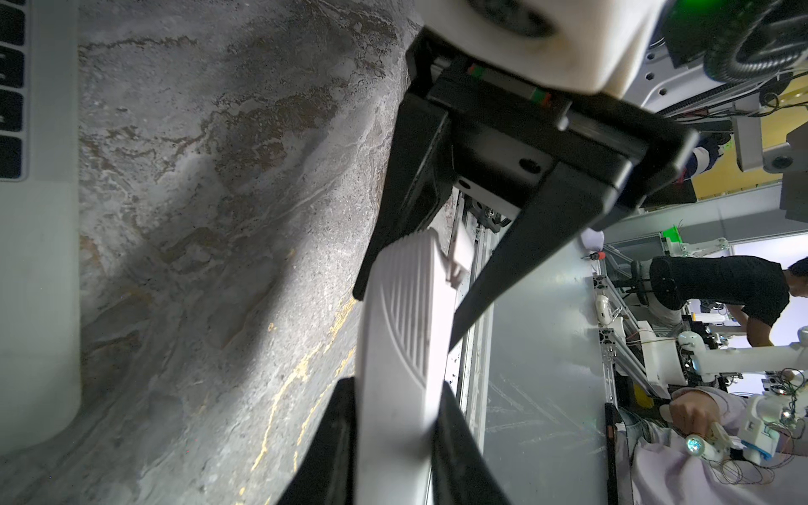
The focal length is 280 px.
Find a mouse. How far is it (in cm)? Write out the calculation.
Position in the image: (402, 344)
Endpoints: (355, 360), (443, 374)
Apparent span = √((443 − 355)² + (374 − 360)²) = 89 px
True span ≈ 2.4 cm
Depth = focal length × true span ÷ apparent span = 280 × 2.4 ÷ 89 = 7.6 cm
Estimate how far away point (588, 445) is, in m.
0.446
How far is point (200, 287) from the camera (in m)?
0.150
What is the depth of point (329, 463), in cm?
6.5
